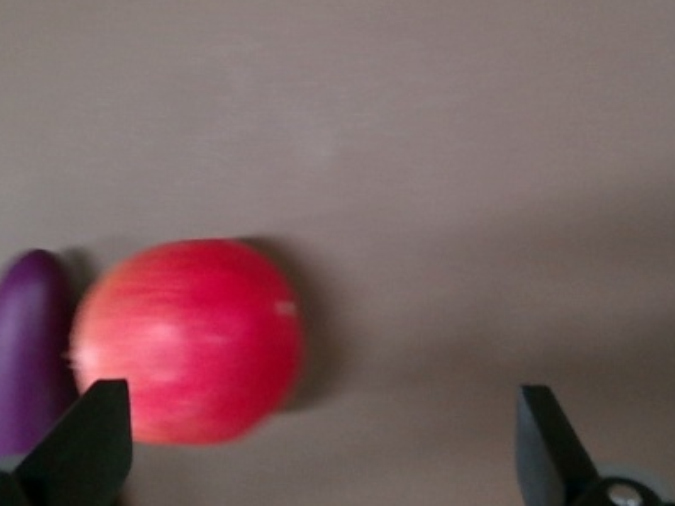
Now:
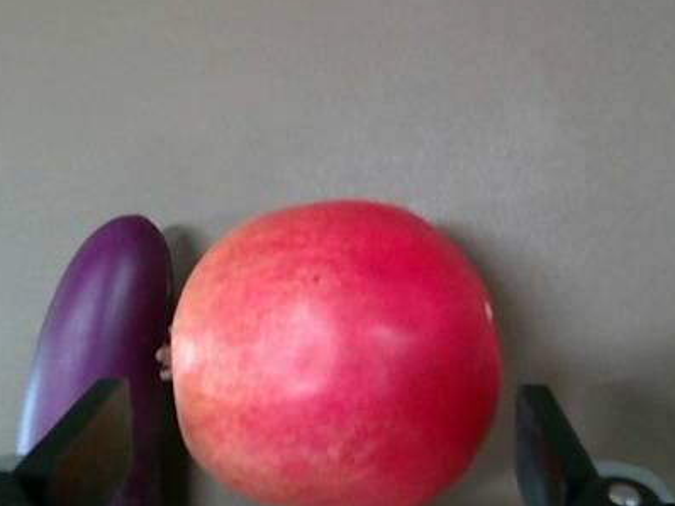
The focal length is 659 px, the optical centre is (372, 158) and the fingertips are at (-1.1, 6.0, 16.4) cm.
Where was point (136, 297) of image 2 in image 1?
[46, 314]
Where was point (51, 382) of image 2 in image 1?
out of view
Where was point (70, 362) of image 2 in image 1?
[5, 367]
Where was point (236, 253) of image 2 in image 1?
[114, 294]
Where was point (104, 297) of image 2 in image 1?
[22, 317]
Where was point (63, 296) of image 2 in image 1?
out of view
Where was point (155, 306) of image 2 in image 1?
[59, 317]
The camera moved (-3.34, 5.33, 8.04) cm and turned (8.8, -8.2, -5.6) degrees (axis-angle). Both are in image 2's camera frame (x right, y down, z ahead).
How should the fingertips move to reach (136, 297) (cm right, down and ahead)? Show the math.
Match in image 1: (46, 314)
Lens distortion: small
Without the rotation = (46, 314) rotated by (-8.8, 8.2, 5.6) degrees = (127, 384)
Shift in y = 384 − 297 = 87 px
Pixels from centre = 384 − 158 = 226 px
Depth = (focal length × move down − pixels from centre × move ahead) ÷ shift = (659 × 5.33 − 226 × 8.04) ÷ 87 = (3512.47 − 1817.04) ÷ 87 = 1695.43 ÷ 87 = 19.5 cm
Right of the camera = (x − centre x) × depth ÷ focal length = (136 − 372) × 19.5 ÷ 659 = -7.0 cm
Down from the camera = (y − centre y) × depth ÷ focal length = (297 − 158) × 19.5 ÷ 659 = 4.1 cm
From the fingertips = (right, down, depth) − fingertips = (-7.0, 4.1, 19.5) − (-1.1, 6.0, 16.4) = (-5.9, -1.9, 3.1) cm
Would closing now pinch that exact spot? no
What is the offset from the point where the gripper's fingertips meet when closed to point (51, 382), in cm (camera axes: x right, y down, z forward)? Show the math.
Match in image 1: out of view, so can't triangulate
Depth by eye ≈ 18.6 cm
Right of the camera ≈ -9.2 cm
Down from the camera ≈ 6.4 cm
From the fingertips = (right, down, depth) − fingertips = (-9.2, 6.4, 18.6) − (-1.1, 6.0, 16.4) = (-8.1, 0.4, 2.2) cm
Would closing now pinch that exact spot? no
